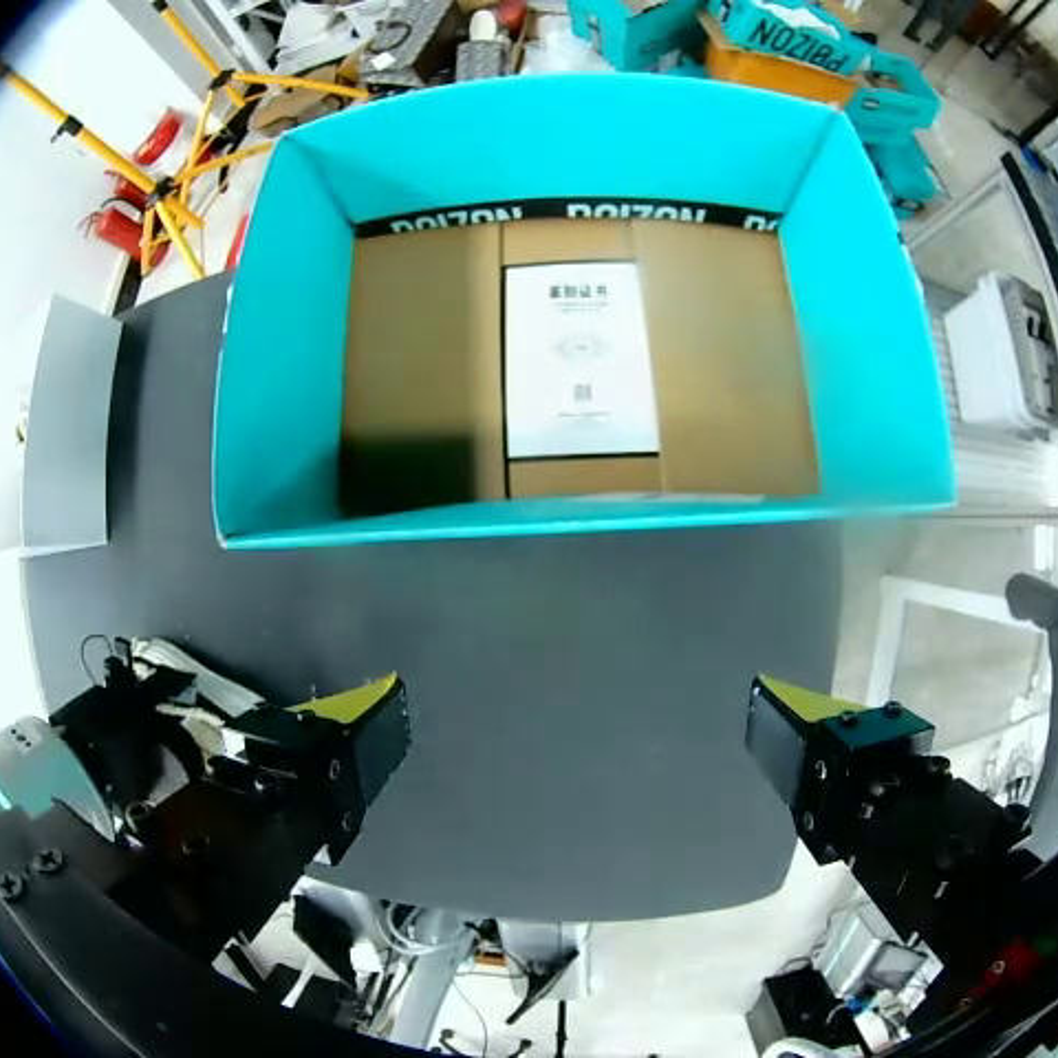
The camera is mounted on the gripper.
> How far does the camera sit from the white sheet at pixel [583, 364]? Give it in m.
I'd say 0.346 m.
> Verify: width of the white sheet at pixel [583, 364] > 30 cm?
no
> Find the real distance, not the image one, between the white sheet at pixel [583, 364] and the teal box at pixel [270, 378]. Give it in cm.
Looks like 22.9 cm.
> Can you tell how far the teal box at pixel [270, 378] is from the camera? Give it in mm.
Maybe 237 mm.
